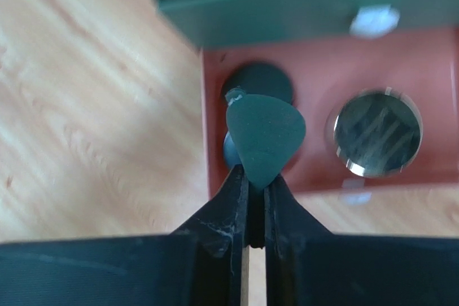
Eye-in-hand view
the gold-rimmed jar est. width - 5.4cm
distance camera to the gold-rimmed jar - 22.9cm
